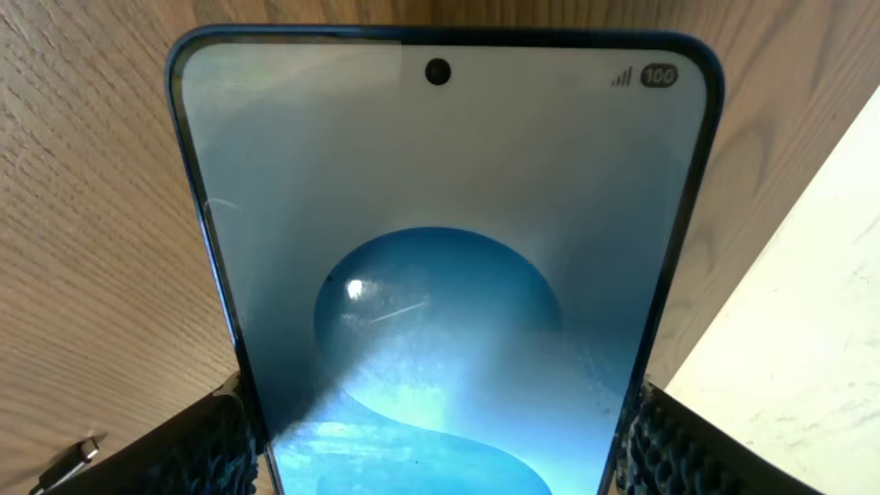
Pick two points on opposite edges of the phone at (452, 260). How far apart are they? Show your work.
Physical size ≈ 7.8 cm
Edge pixels: (211, 260), (675, 260)
Apparent size = 675 − 211 = 464 px
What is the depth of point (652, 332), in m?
0.08
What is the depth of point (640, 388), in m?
0.09
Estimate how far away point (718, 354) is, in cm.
59.2
